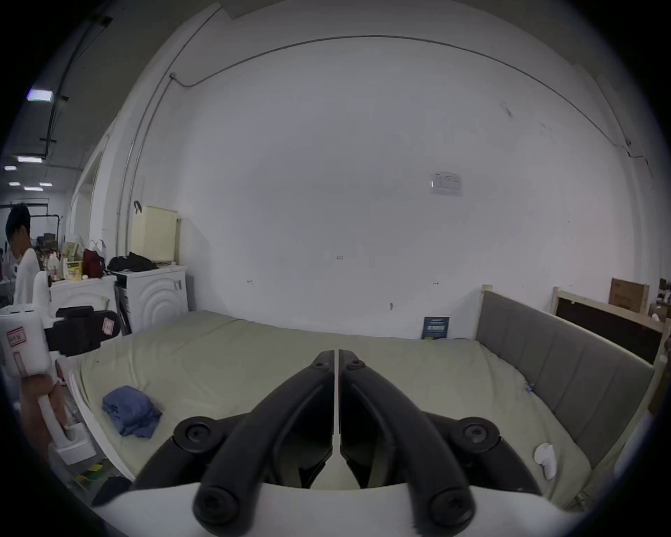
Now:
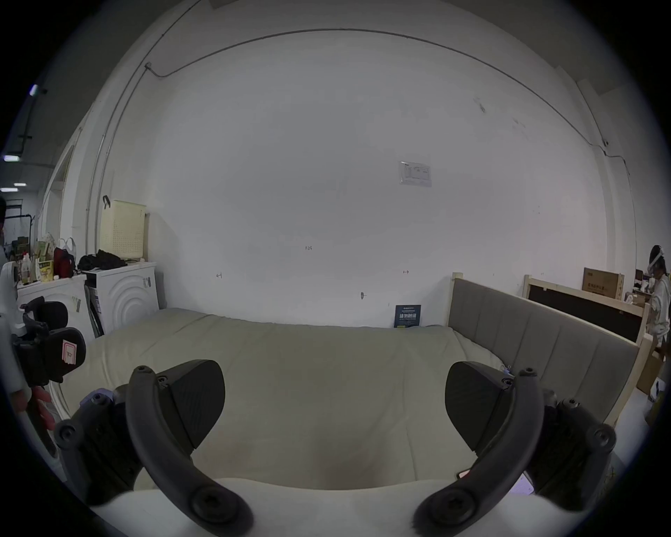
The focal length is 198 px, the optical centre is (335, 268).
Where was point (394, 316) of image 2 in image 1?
[422, 327]
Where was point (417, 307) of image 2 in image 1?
[446, 320]
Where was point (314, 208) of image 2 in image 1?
[345, 218]
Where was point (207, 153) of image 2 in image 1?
[237, 162]
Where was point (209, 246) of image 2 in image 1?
[240, 253]
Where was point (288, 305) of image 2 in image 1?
[317, 313]
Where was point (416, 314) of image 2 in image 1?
[444, 326]
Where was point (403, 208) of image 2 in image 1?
[433, 218]
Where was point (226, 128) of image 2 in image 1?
[255, 137]
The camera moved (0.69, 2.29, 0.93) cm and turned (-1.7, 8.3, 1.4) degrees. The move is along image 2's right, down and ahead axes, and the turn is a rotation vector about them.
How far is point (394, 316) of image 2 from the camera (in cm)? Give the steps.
Match in image 1: (422, 327)
Lens distortion: too large to triangulate
Depth by eye ≈ 123.3 cm
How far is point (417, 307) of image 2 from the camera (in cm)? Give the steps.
Match in image 1: (446, 320)
Lens distortion: too large to triangulate
Depth by eye ≈ 122.4 cm
